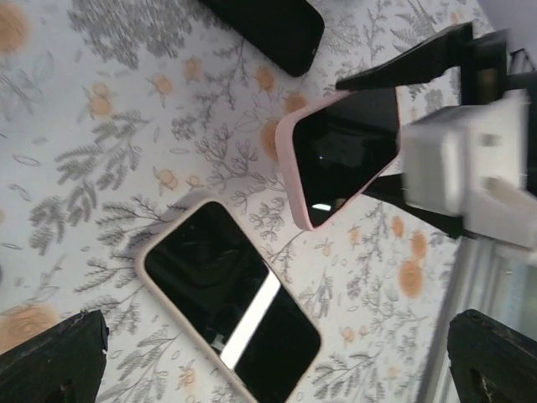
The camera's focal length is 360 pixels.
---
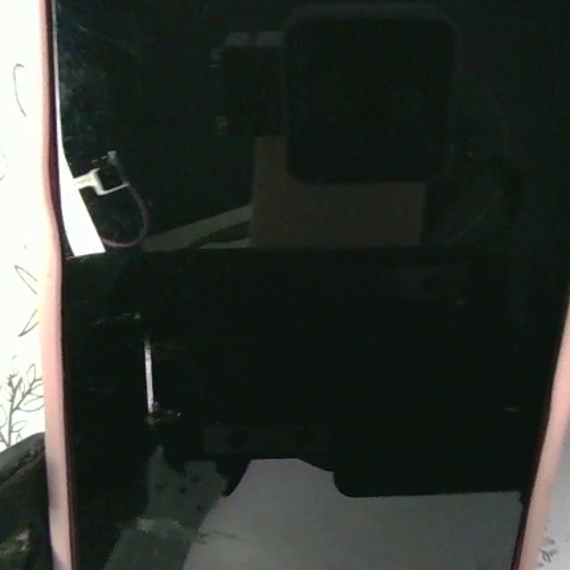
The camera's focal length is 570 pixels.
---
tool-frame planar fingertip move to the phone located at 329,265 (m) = left 0.003 and up 0.033
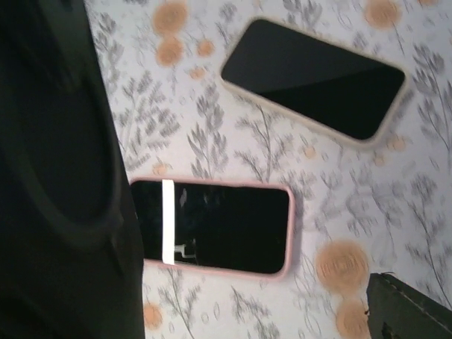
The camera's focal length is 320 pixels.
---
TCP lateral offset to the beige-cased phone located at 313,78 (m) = right 0.055
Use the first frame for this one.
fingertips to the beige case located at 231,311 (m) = 0.159
